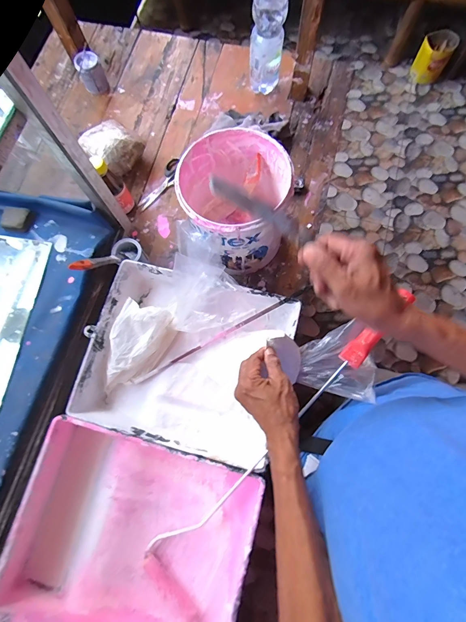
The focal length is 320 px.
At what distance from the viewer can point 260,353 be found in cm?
43.5

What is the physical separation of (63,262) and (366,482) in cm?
62.3

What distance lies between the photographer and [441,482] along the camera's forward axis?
227mm

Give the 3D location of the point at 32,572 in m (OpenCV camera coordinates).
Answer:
(-0.342, 0.445, 0.539)

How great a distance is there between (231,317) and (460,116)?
1881 millimetres

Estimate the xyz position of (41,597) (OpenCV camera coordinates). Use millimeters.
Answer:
(-301, 449, 497)

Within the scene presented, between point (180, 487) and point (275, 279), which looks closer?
point (180, 487)

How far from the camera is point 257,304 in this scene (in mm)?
569

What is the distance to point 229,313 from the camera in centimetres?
53.7

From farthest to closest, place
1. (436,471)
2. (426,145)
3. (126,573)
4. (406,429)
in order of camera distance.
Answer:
(426,145) → (126,573) → (406,429) → (436,471)

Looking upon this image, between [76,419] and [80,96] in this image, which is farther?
[80,96]

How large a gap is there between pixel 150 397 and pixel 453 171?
1.745 metres

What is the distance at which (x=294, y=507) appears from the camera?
13.04 inches

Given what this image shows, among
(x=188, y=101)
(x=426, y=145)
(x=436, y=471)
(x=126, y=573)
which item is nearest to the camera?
(x=436, y=471)

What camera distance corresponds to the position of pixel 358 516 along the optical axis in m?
0.266

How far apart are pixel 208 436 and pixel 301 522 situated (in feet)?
0.770

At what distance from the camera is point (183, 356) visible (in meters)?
0.576

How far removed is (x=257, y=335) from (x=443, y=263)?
1.290 m

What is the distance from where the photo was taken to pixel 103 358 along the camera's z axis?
0.582 meters

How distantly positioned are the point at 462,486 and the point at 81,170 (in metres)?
0.572

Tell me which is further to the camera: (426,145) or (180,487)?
(426,145)

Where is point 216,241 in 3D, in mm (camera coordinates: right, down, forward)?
(-28, -114, 518)

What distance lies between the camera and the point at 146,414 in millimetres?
566
